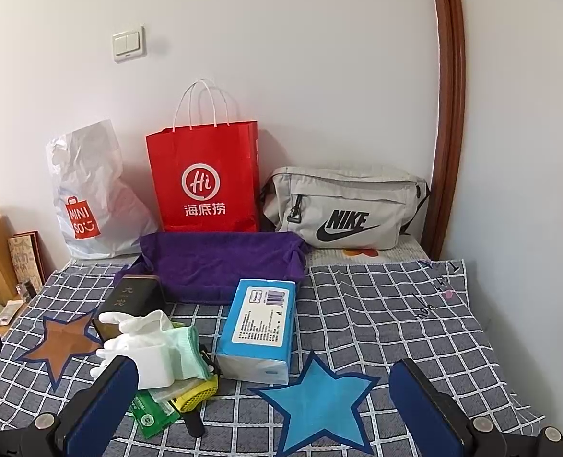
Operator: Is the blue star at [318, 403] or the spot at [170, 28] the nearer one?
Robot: the blue star at [318, 403]
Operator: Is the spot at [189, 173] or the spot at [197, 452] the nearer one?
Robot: the spot at [197, 452]
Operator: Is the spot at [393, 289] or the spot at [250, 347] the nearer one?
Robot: the spot at [250, 347]
